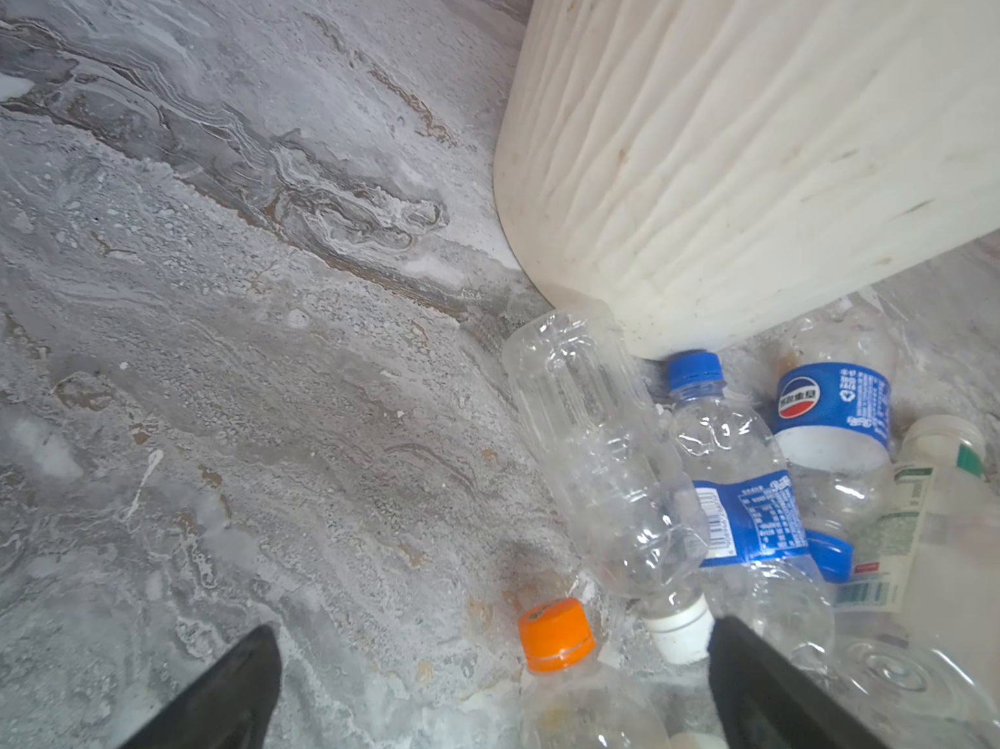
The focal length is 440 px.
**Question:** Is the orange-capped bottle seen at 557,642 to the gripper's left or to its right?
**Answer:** It's right for the orange-capped bottle seen at 557,642.

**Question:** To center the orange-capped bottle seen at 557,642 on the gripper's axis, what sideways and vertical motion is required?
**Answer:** It's 1.1 in to the right and 3.0 in down in the gripper's frame.

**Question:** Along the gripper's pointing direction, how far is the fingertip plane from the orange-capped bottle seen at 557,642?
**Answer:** The orange-capped bottle seen at 557,642: 2.2 in.

